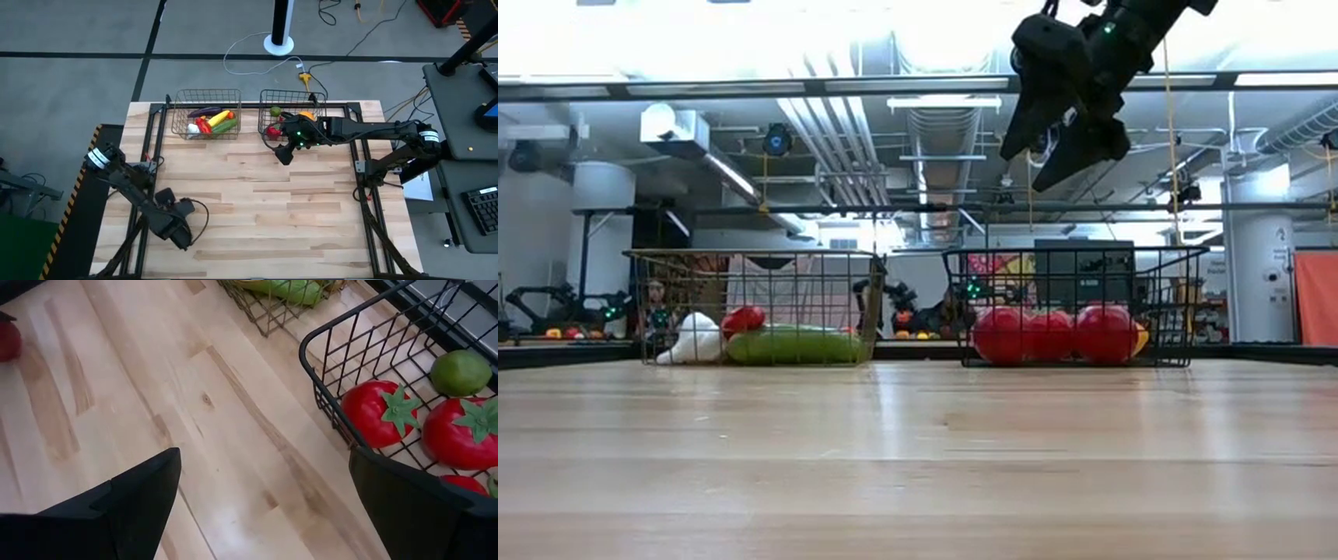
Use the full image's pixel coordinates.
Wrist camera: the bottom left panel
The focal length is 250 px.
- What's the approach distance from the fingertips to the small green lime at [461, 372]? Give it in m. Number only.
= 0.159
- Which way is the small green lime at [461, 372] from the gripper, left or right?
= right
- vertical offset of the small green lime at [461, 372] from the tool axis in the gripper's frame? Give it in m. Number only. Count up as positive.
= 0.010
